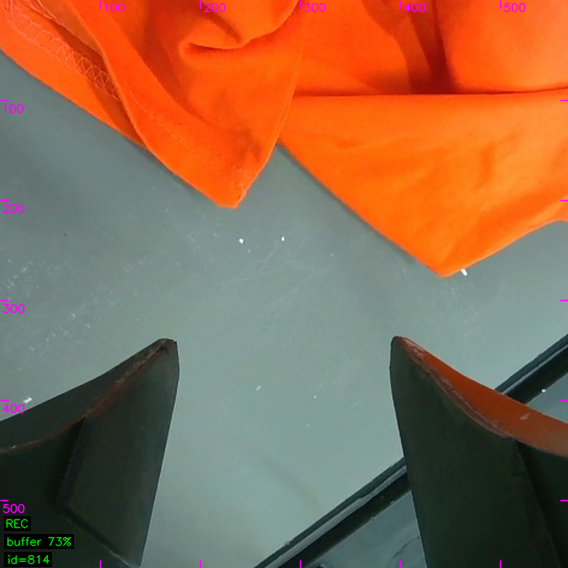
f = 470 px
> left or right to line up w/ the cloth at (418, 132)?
Right.
